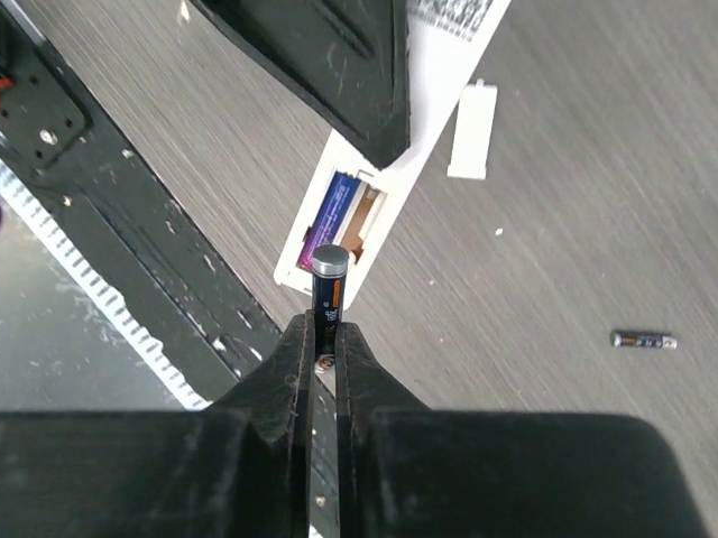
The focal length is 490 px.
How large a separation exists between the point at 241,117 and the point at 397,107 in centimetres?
23.5

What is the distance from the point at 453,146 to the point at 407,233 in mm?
72

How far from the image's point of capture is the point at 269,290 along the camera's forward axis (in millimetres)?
398

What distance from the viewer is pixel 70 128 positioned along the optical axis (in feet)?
1.21

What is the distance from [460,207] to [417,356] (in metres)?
0.13

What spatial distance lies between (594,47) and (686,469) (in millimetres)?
335

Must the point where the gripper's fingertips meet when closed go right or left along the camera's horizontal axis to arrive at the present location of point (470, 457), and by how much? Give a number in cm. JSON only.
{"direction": "right", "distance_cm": 1.8}

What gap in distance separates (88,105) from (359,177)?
30.3 cm

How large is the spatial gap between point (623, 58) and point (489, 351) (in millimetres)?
224

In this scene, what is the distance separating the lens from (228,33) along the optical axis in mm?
136

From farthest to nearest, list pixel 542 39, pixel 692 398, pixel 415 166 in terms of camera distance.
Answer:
pixel 692 398
pixel 542 39
pixel 415 166

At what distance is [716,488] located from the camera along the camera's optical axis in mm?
402

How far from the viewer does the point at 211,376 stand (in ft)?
1.40

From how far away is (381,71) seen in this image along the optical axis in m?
0.15

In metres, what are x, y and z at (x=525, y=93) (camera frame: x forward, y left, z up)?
(0.330, -0.111, 0.118)

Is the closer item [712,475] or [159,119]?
[159,119]

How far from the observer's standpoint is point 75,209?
1.297 ft

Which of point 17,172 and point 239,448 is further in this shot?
point 17,172

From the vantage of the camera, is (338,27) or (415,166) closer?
(338,27)

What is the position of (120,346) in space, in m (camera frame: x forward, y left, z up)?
(0.432, 0.219, -0.072)

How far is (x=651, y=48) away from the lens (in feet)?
1.03

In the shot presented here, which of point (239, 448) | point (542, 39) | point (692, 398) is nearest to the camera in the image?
point (239, 448)

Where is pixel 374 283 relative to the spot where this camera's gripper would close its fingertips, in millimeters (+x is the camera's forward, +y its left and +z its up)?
(237, -22, 6)

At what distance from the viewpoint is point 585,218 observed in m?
0.35

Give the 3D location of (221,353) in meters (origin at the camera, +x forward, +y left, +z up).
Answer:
(0.421, 0.121, -0.075)

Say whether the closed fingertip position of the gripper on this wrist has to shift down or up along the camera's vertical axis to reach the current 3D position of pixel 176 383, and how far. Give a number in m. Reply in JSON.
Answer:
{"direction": "down", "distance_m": 0.088}

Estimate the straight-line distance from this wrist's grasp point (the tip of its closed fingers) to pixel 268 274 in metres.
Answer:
0.25
